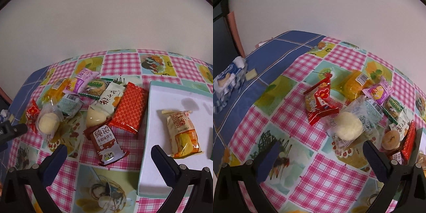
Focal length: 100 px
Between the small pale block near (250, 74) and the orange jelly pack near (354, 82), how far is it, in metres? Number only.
0.293
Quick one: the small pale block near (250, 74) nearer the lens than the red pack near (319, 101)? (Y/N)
N
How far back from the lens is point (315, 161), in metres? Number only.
0.166
